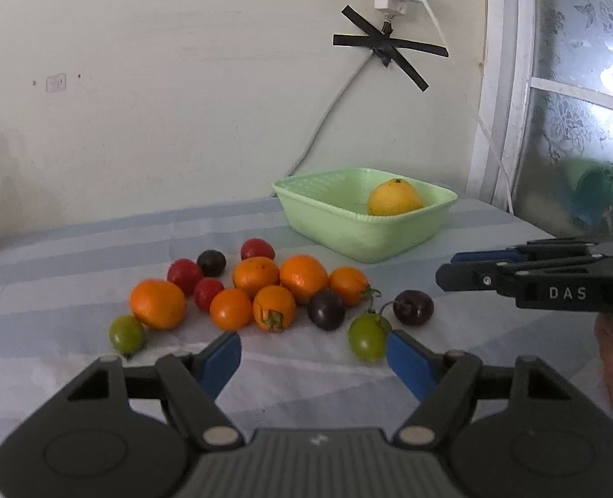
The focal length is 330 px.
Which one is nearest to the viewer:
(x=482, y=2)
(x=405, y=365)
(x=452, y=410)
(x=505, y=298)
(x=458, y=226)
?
(x=452, y=410)

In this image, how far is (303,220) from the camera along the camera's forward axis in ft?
1.153

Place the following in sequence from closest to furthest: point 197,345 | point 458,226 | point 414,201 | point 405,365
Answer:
point 405,365 < point 197,345 < point 414,201 < point 458,226

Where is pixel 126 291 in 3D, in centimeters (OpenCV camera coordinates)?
(-16.0, 3.7, 26.2)

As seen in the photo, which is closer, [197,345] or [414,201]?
[197,345]

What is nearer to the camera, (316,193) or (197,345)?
(197,345)

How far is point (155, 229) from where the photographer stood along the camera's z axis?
38.8 cm

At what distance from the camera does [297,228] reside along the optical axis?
0.374 m

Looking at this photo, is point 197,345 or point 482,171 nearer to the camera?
point 197,345

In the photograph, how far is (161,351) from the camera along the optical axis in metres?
0.202

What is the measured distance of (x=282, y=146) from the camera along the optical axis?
490 mm

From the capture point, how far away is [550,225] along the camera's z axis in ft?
1.732

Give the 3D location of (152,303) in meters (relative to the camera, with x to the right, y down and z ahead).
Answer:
(-0.106, 0.037, 0.207)

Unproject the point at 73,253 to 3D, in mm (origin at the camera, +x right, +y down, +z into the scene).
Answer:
(-279, 3, 325)

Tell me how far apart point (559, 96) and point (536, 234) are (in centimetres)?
29.8

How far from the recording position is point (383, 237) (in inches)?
11.53

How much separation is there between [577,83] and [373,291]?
562 millimetres

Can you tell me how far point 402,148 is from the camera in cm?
56.1

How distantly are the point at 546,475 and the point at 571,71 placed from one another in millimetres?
667

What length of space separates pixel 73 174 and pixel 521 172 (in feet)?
2.639

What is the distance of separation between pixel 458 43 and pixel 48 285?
72.9cm

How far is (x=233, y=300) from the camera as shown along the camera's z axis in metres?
0.223

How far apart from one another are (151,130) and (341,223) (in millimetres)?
311
